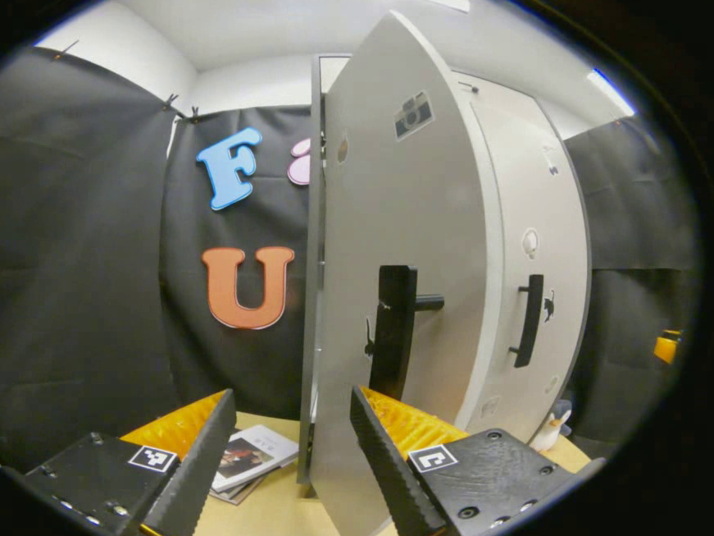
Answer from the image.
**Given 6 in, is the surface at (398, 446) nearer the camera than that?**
Yes.

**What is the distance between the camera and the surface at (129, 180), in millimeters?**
Approximately 520 mm.

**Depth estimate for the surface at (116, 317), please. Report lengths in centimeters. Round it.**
Approximately 49 cm.

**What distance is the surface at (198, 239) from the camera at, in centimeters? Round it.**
Approximately 74 cm.

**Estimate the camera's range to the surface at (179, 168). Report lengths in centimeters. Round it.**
Approximately 72 cm.

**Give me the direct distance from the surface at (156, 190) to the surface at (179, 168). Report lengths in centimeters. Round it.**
Approximately 14 cm.

